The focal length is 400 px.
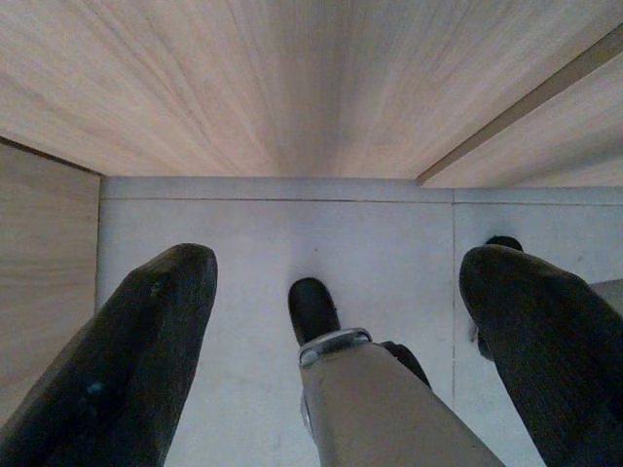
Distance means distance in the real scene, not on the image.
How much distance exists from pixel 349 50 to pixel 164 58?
0.11 m

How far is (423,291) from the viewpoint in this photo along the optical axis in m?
0.64

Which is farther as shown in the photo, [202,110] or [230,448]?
[230,448]

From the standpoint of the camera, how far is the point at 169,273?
0.247ft

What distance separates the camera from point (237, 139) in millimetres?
398

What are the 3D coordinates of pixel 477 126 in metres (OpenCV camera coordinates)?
(0.146, -0.094, 0.346)

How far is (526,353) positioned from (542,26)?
182 millimetres

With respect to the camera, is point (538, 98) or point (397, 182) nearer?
point (538, 98)

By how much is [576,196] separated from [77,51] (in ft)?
2.30

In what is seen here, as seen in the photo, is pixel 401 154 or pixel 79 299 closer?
pixel 401 154

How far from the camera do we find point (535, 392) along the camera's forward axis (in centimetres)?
7.5

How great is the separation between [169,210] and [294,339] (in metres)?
0.28

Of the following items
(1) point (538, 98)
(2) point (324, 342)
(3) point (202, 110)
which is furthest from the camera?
(2) point (324, 342)

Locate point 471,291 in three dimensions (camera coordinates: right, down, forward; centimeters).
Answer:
(4.0, 1.4, 9.8)

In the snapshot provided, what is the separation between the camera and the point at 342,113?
32.2 cm

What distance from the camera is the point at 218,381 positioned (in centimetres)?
63.3

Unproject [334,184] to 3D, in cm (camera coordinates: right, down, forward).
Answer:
(3.7, -7.9, 63.6)

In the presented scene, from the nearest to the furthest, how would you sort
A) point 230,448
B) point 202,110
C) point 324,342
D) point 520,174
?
1. point 202,110
2. point 324,342
3. point 520,174
4. point 230,448

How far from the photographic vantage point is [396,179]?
0.64m

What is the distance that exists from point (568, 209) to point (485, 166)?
10.89 inches

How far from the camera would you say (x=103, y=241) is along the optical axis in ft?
2.09

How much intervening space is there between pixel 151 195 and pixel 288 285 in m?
0.26

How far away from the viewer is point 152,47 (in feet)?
0.72
